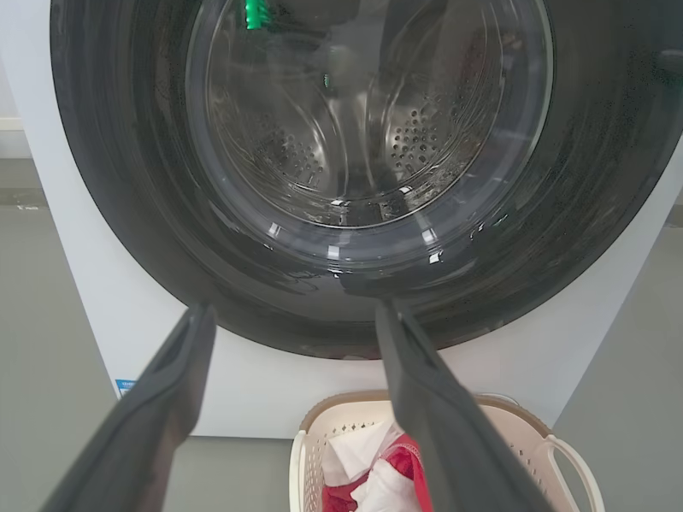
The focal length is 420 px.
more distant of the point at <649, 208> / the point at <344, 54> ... the point at <649, 208>
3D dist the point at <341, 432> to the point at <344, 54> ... 41.5cm
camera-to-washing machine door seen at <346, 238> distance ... 43.2cm
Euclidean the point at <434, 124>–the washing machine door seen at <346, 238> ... 13.6cm
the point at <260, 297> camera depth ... 40.6cm
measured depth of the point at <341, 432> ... 51.2cm
